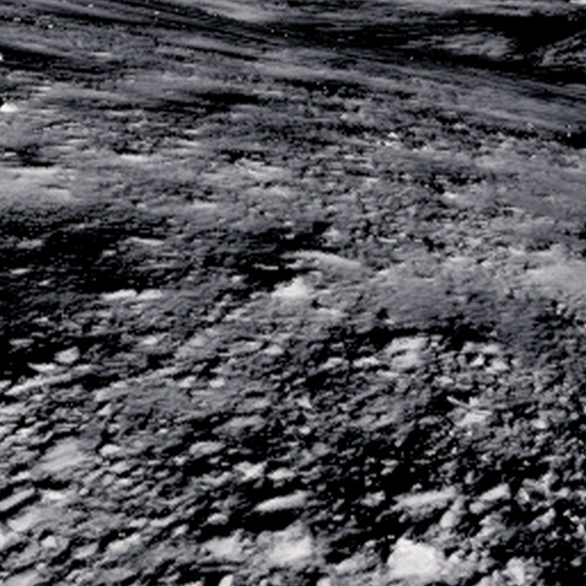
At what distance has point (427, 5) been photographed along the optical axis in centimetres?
3937

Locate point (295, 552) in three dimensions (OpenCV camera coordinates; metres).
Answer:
(0.02, 0.35, 1.14)

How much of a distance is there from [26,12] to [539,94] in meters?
6.87

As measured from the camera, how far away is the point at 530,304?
2.07 metres

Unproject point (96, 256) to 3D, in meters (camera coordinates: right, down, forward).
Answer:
(-0.45, -0.11, 1.91)

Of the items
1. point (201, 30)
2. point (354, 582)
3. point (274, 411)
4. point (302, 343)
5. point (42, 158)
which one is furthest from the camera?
point (201, 30)

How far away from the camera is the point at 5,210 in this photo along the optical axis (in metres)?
2.07

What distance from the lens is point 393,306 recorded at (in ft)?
6.27

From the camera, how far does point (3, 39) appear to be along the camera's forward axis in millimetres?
4329

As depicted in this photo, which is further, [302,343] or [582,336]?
[582,336]

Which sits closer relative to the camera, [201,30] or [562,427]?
[562,427]

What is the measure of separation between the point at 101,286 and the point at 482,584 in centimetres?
105

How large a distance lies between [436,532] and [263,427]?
1.16ft

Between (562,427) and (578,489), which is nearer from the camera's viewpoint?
(578,489)

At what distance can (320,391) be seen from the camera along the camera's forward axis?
1512mm

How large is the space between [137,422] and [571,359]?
103 cm

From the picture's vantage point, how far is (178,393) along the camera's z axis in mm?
1445

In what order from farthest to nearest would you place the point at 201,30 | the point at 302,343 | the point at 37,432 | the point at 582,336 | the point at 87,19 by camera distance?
the point at 201,30, the point at 87,19, the point at 582,336, the point at 302,343, the point at 37,432

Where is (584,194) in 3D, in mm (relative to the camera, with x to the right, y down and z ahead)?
(1491, -484, 3538)

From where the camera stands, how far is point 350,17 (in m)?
32.1

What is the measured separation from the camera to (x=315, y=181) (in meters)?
2.82

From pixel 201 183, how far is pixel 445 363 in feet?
3.96

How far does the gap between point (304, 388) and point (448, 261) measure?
0.93 metres
